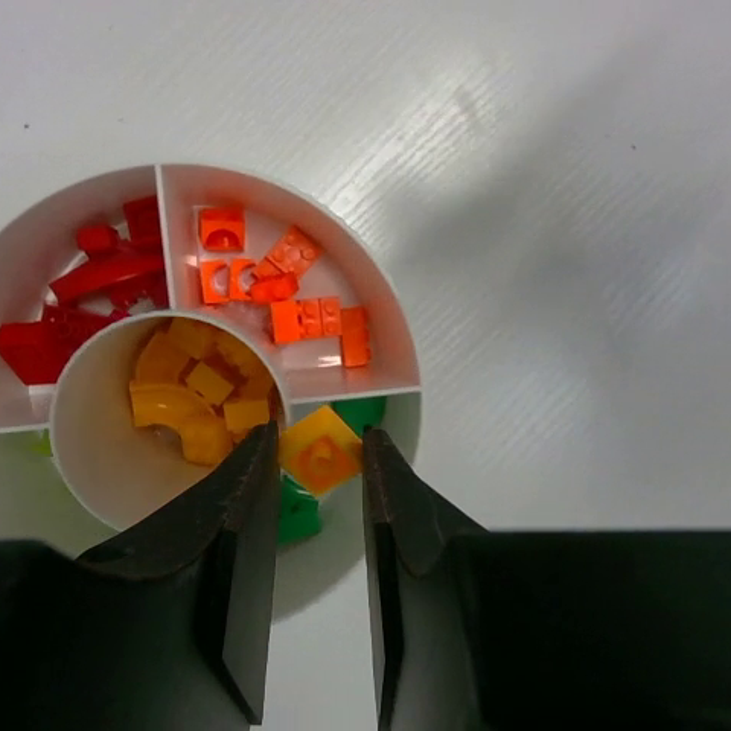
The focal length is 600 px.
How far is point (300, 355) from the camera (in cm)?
24.3
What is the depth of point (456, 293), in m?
0.281
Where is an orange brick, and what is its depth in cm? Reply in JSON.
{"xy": [320, 454], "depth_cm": 14.4}
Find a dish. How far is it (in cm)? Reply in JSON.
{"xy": [312, 271], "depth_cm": 23.8}
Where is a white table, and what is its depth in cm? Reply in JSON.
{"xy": [585, 183], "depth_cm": 28.3}
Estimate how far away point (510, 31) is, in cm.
27.0
